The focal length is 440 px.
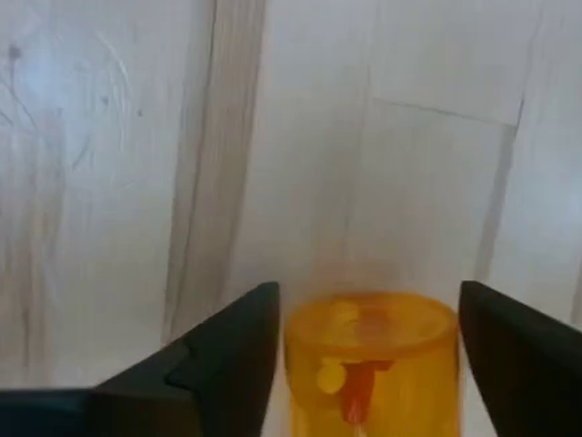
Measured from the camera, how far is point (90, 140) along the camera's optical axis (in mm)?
106

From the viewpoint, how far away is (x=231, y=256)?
114 millimetres

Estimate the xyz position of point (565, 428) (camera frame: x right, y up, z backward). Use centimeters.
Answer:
(4.2, -3.2, -6.1)

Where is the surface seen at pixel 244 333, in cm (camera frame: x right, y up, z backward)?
(-0.8, -2.0, -7.7)

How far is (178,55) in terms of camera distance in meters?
0.106

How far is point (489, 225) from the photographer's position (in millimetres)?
125

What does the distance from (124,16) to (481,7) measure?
0.091 meters

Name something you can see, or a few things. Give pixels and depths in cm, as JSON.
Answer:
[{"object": "upright orange pill bottle", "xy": [369, 371], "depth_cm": 9.6}]

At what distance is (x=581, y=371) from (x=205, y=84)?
0.096 meters

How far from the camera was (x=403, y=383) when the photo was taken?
3.79 inches

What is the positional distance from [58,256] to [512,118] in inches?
4.93

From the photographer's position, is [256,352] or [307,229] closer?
[256,352]

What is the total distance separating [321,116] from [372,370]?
6.3cm

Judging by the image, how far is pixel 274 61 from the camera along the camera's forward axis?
0.357 feet

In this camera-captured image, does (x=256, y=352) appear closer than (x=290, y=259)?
Yes

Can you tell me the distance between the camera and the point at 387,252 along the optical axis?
0.121 meters

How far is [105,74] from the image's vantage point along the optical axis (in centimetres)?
10.4
